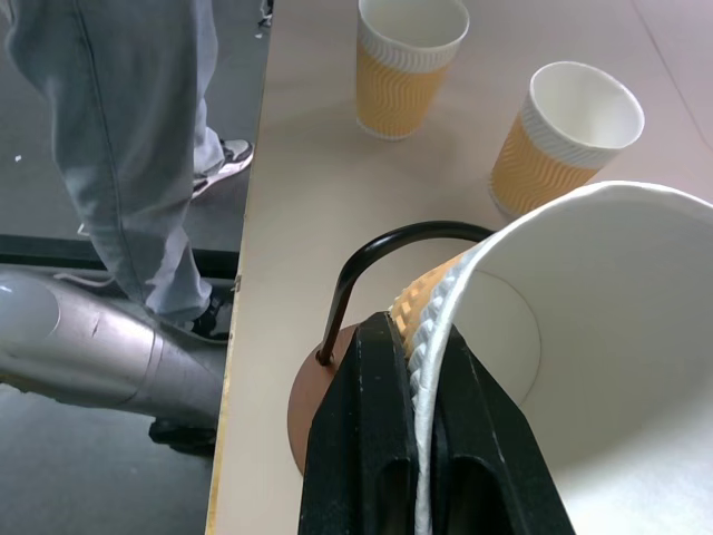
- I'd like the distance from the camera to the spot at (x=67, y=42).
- 44.2 cm
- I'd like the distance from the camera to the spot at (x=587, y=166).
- 27.5 cm
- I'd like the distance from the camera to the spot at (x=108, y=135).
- 54.2 cm
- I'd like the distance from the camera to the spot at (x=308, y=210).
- 30.7 cm
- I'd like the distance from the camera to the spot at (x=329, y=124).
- 34.7 cm
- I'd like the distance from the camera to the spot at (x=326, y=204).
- 31.2 cm
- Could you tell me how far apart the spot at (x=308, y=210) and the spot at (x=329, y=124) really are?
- 8.3 cm
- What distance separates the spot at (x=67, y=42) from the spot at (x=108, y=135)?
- 11.9 cm
